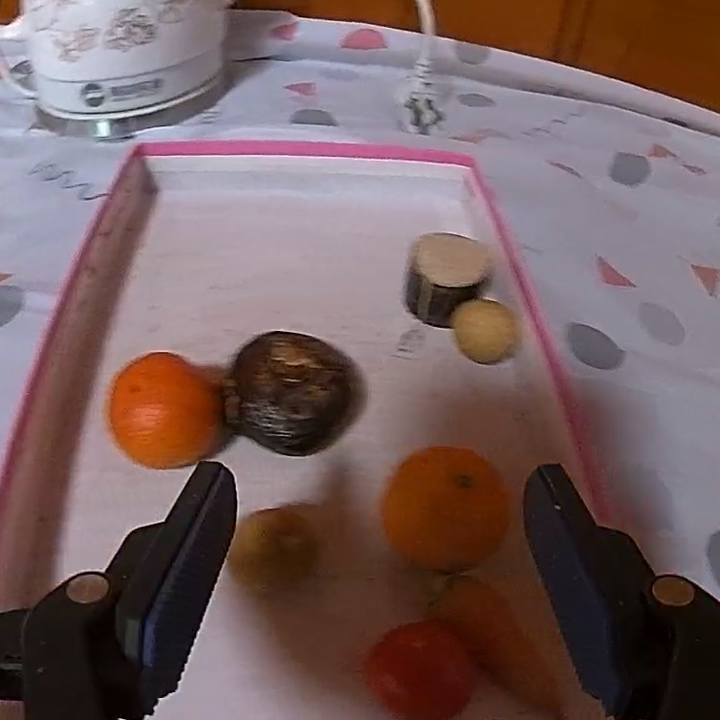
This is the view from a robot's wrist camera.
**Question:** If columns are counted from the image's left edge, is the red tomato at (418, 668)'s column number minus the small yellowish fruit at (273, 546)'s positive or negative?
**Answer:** positive

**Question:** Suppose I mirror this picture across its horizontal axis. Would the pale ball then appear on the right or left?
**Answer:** right

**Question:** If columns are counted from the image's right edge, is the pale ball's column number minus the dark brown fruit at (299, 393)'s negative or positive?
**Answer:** negative

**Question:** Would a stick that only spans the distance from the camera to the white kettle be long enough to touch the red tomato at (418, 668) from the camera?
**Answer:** yes

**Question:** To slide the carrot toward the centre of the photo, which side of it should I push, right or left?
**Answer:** right

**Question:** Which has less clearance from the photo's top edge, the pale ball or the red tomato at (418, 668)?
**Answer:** the pale ball

